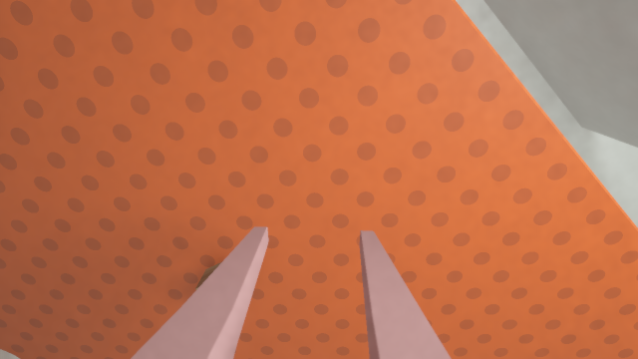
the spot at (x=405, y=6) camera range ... 17.6 centimeters
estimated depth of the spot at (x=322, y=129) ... 20.8 centimeters
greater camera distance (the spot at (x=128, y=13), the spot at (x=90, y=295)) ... the spot at (x=90, y=295)
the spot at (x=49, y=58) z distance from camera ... 19.6 centimeters
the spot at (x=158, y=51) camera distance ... 19.1 centimeters
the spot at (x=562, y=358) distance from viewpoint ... 29.5 centimeters
